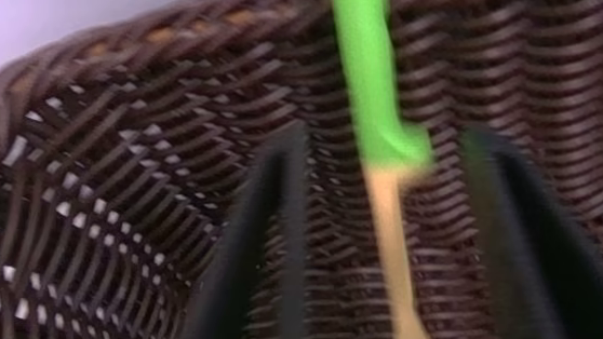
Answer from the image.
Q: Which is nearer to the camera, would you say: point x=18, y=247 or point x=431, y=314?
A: point x=18, y=247
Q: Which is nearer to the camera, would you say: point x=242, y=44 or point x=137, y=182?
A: point x=242, y=44
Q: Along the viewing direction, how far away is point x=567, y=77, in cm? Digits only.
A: 17.3
